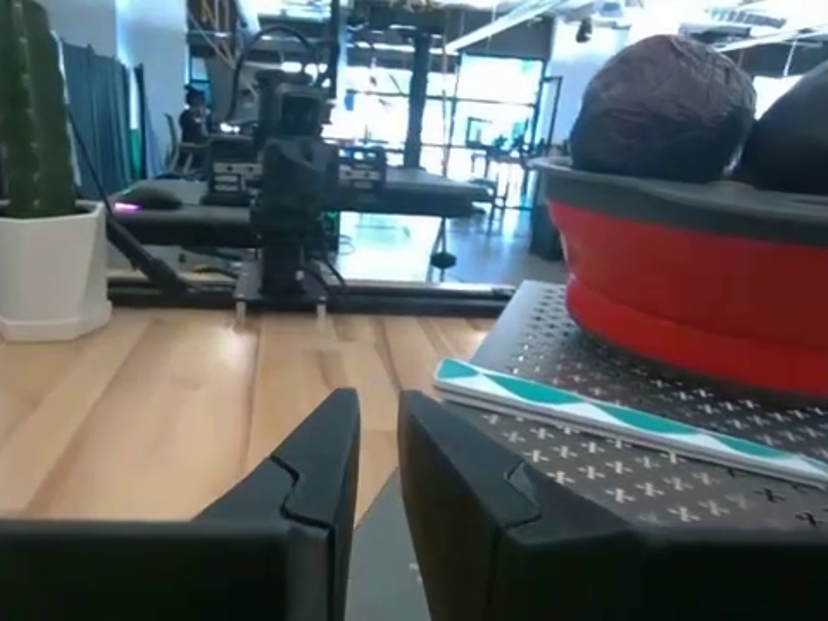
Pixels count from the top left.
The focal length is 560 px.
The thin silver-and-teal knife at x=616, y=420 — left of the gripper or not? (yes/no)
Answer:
no
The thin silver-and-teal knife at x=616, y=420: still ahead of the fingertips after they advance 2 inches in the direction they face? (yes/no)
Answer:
yes
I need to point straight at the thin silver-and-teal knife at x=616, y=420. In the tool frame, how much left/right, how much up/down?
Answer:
right by 3.2 inches and down by 1.6 inches
